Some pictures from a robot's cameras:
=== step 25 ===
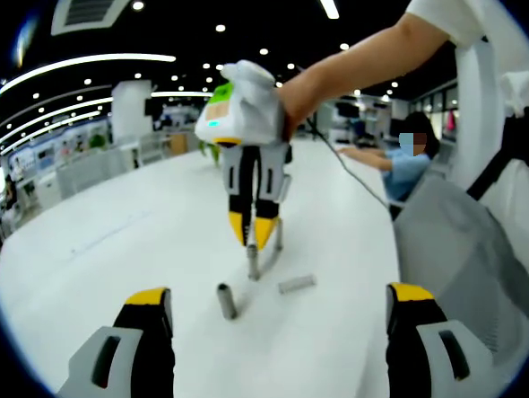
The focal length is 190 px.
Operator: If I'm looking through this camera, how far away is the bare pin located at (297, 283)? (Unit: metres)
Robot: That's 0.249m.
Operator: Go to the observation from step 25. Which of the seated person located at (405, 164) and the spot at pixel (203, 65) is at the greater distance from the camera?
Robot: The spot at pixel (203, 65) lies farther out.
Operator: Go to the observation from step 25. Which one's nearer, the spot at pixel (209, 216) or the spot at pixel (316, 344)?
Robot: Going with the spot at pixel (316, 344).
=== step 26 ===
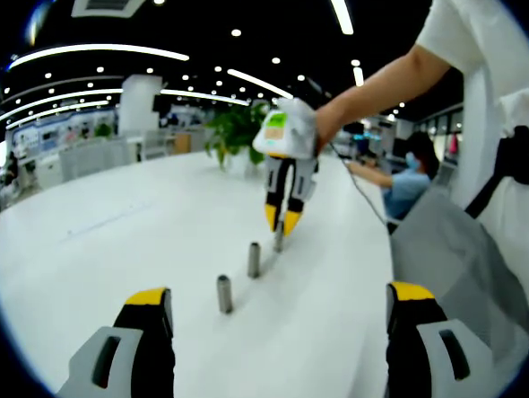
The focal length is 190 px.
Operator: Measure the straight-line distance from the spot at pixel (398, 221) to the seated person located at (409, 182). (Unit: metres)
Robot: My estimate is 0.234m.
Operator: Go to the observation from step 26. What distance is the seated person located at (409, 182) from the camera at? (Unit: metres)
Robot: The seated person located at (409, 182) sits about 0.798m away.
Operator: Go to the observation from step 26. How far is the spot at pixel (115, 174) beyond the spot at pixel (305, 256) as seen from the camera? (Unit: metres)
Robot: My estimate is 0.358m.
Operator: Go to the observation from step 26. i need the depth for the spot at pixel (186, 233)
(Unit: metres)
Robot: About 0.350m.
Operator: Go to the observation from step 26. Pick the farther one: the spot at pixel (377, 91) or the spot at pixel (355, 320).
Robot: I'd go with the spot at pixel (377, 91).
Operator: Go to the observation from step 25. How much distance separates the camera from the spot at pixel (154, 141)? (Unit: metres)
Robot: Looks like 2.657m.
